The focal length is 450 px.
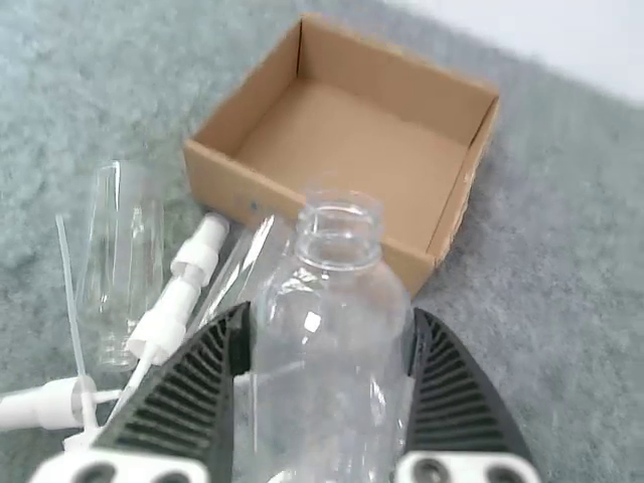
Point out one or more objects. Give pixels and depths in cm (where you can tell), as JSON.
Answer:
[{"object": "clear open-necked bottle", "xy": [327, 303]}, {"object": "cardboard box", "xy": [243, 185], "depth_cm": 27.2}]

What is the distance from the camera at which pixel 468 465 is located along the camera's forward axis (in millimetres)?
76

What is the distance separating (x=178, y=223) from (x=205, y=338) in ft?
0.661

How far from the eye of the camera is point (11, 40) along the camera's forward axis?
380mm

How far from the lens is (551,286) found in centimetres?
30.5

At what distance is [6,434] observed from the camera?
0.726ft

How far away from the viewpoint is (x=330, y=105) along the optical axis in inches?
14.76

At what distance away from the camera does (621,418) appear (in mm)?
261

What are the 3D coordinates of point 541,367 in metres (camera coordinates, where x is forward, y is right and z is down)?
(0.272, 0.125, 0.075)

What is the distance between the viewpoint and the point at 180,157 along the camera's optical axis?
329mm

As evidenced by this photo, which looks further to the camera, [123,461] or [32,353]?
[32,353]

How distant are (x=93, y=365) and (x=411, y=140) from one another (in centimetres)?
27.0

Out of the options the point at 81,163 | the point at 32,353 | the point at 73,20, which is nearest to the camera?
the point at 32,353

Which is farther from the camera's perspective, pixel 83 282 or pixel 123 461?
pixel 83 282

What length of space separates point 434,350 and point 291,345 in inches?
1.45

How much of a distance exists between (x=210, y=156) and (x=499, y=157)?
0.229 m

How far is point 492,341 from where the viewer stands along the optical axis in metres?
0.278

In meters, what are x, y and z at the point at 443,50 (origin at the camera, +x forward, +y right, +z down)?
(0.434, 0.106, -0.183)
